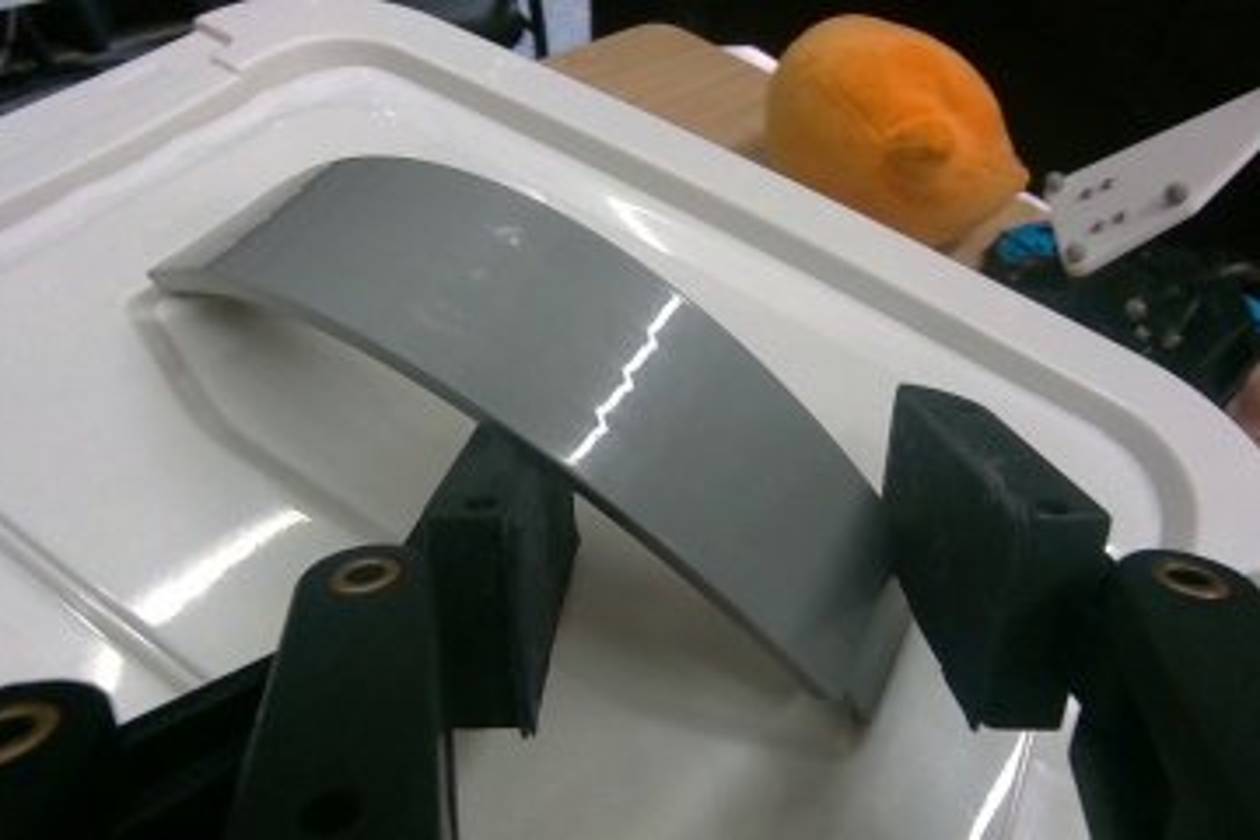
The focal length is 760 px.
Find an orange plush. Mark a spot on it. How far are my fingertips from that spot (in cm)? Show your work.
Where the fingertips would meet: at (726, 470), depth ≈ 11.4 cm
Orange plush: at (887, 131), depth ≈ 37.3 cm
Ahead = object depth - fingertip depth = 37.3 - 11.4 = 25.9 cm
Right of the fingertips ≈ 10.1 cm
Down from the fingertips ≈ -15.0 cm
Total distance = √(ahead² + right² + down²) = √(25.9² + 10.1² + (-15.0)²) = 31.6 cm
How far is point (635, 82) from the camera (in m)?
0.57
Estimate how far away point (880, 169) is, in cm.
38.2
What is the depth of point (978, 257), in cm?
44.8
